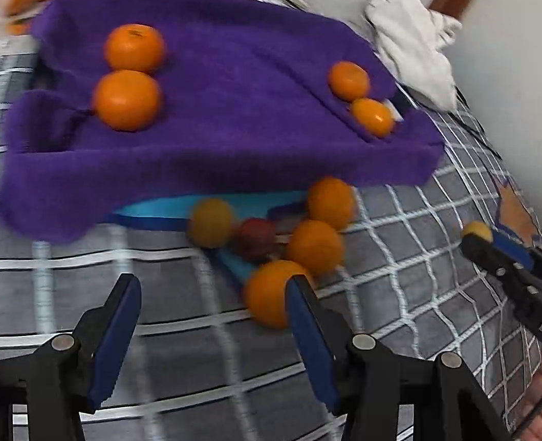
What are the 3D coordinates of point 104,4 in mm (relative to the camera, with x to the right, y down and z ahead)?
(-139, -193, 201)

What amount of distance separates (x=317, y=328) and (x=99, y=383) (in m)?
0.06

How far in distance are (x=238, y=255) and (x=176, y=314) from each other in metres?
0.05

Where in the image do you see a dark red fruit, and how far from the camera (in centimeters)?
[257,238], 16.5 centimeters

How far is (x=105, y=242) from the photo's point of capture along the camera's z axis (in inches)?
5.64

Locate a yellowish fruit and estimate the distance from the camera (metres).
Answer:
[212, 223], 0.158 metres

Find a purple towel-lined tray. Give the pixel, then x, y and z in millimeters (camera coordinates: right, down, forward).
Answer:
(218, 163), at (-27, -30, 161)

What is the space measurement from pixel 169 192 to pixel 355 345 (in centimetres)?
12.5

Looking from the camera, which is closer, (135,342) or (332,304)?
(135,342)

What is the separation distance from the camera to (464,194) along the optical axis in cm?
30.1

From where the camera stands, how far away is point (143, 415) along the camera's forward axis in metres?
0.11

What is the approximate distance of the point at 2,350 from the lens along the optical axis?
9.5 cm

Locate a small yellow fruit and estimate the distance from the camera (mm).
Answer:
(478, 231), 198 mm

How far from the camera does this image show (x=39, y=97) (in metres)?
0.13

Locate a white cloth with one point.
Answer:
(413,40)

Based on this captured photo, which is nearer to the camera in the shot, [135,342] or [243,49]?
[135,342]

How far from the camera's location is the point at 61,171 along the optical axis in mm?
117

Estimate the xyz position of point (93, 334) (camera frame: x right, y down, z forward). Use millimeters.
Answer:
(-44, 30, 67)

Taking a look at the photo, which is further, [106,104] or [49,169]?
[106,104]

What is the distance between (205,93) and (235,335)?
170 millimetres

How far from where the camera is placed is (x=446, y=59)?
1.090 feet

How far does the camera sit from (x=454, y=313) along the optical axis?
0.710 feet
